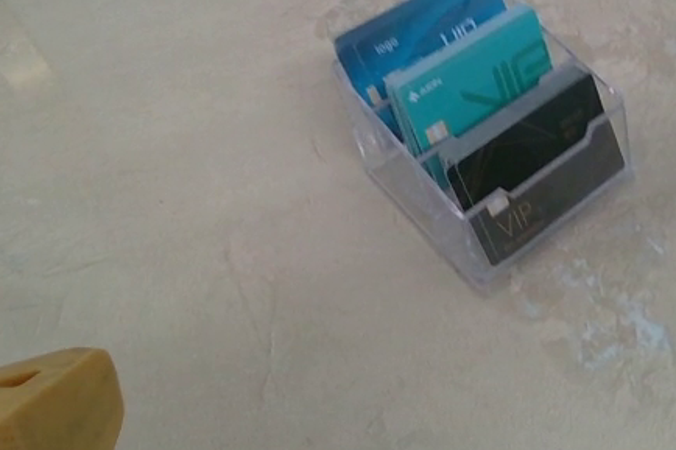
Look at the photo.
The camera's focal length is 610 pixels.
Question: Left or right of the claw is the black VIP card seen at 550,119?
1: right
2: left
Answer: 1: right

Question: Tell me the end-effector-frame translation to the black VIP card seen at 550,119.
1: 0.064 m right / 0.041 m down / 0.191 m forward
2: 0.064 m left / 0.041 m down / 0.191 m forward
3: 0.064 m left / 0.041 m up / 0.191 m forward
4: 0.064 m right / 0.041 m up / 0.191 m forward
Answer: 1: 0.064 m right / 0.041 m down / 0.191 m forward

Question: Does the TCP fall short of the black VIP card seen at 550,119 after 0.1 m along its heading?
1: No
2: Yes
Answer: 2: Yes

